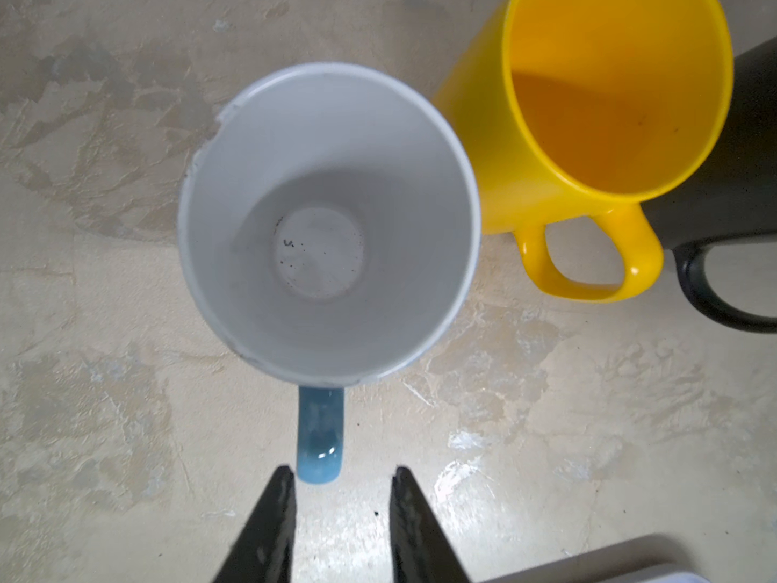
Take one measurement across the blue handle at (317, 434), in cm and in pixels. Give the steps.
Physical size ≈ 1.4 cm
Opposite edges: (298, 434), (343, 436)
Apparent size = sqrt((343 - 298)^2 + (436 - 434)^2) = 45 px
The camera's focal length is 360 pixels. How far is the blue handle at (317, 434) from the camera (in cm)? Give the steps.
Distance = focal length * physical size / apparent size = 360 * 1.4 / 45 = 11.2 cm
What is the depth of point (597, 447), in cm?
21.8
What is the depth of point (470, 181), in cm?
9.6
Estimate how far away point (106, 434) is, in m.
0.184
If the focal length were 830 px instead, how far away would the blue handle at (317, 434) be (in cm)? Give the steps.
Distance = focal length * physical size / apparent size = 830 * 1.4 / 45 = 25.8 cm
